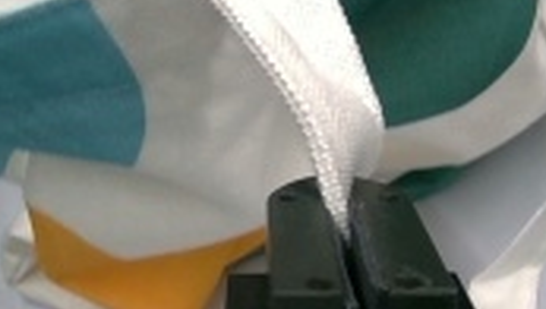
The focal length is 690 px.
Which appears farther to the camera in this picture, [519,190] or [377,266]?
[519,190]

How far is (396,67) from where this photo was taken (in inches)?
9.81

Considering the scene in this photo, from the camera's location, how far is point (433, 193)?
34.0 cm

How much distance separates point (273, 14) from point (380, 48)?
150 mm

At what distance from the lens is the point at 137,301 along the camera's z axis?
0.275 metres

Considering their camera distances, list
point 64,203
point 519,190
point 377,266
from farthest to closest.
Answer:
1. point 519,190
2. point 64,203
3. point 377,266

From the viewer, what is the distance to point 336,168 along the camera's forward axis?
103 millimetres

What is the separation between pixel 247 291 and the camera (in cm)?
9.0

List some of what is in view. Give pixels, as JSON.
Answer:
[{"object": "bag", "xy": [241, 45]}]

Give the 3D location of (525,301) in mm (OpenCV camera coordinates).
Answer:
(106, 62, 283)

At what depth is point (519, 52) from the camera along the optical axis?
0.260 meters

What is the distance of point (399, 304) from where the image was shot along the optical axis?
7.5 cm

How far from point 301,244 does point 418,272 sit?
0.016m

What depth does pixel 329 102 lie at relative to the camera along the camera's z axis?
0.358 feet

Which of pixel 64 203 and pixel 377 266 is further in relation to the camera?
pixel 64 203

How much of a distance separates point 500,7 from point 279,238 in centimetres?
18.9

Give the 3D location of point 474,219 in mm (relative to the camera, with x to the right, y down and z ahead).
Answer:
(97, 31, 326)

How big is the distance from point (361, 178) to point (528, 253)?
0.706ft
